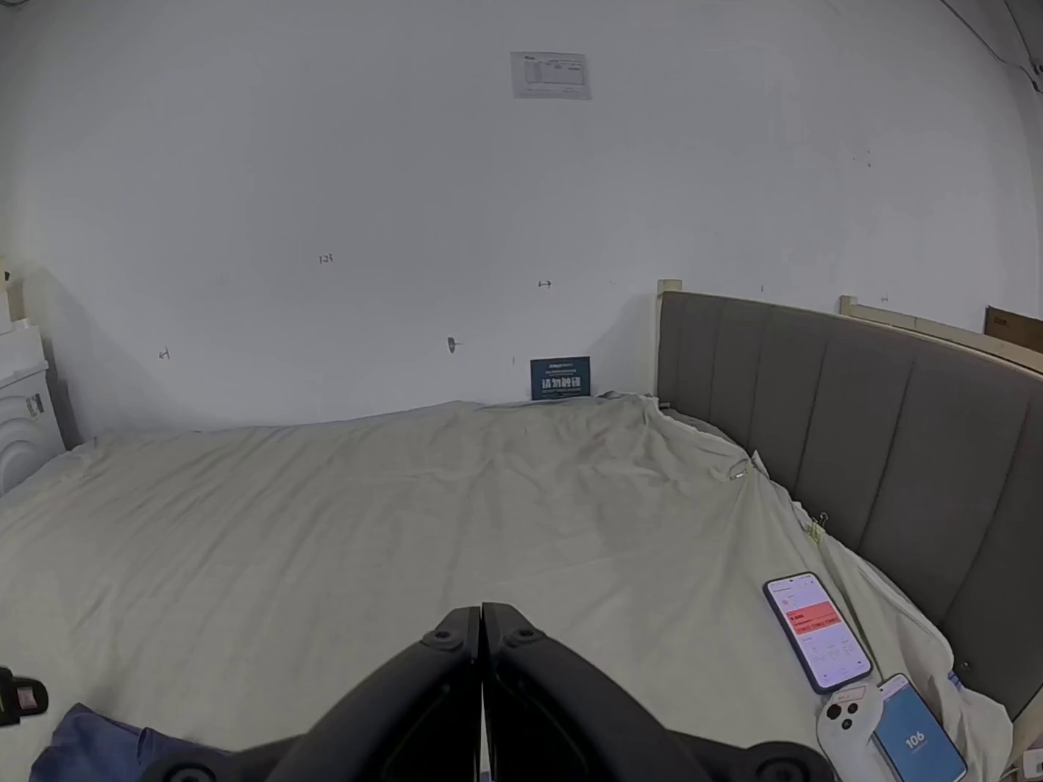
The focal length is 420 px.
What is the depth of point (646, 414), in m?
0.93
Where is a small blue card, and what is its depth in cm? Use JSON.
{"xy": [558, 378], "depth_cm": 121.1}
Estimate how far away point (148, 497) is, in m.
0.70
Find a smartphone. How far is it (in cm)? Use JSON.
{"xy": [828, 648], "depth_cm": 30.0}
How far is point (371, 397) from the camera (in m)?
1.20
